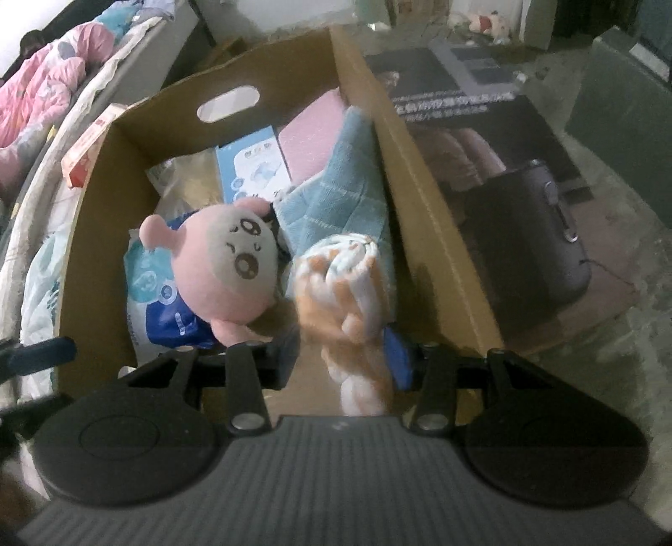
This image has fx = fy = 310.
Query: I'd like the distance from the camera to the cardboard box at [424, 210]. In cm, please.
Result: Its depth is about 15 centimeters.
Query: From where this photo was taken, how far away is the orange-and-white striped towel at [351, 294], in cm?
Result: 14 centimeters or so.
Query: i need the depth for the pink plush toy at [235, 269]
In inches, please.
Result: 8 inches from the camera.
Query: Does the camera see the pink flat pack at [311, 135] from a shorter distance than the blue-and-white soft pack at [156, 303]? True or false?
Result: False.
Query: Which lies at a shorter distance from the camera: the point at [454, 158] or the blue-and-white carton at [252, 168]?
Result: The blue-and-white carton at [252, 168] is the nearer one.
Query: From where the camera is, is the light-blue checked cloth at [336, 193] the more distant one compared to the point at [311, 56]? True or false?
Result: False.
